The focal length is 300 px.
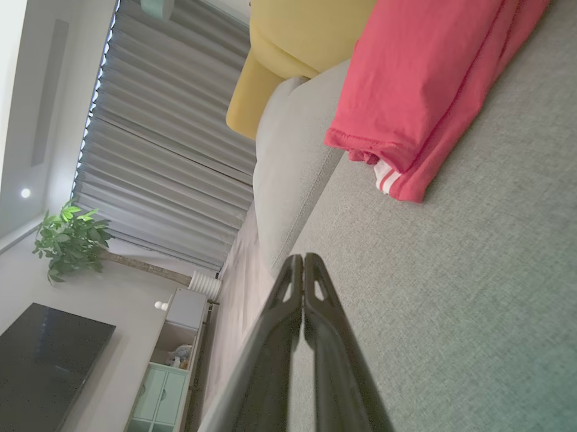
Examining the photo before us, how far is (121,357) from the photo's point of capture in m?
2.470

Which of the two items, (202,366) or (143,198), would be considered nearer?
(202,366)

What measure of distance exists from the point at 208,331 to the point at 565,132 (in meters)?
3.384

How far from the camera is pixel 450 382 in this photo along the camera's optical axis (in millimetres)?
128

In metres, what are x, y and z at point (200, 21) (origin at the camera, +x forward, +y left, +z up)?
(3.185, 0.896, 1.989)

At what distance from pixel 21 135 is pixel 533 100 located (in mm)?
3854

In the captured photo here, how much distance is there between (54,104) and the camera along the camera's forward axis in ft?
10.466

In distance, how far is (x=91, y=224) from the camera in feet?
10.303

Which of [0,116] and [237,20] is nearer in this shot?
[0,116]

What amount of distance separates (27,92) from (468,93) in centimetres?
370.0

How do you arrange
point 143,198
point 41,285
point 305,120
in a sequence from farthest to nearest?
point 143,198 → point 41,285 → point 305,120

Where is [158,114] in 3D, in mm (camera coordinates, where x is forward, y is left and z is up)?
(3468, 1450, 1138)

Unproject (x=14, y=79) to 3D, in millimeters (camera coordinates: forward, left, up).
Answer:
(2544, 2287, 1142)

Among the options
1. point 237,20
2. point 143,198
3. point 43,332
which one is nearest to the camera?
point 43,332

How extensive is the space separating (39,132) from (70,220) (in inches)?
37.10

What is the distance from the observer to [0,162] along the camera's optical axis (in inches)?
106.53

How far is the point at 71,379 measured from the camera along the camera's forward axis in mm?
2074

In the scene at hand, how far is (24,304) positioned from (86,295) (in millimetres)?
490

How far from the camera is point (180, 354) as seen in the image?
2602 mm

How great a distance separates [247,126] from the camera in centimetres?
283.0

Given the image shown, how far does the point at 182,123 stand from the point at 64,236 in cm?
169.9

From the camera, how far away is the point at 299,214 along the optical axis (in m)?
0.619

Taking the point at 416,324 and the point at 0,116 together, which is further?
the point at 0,116
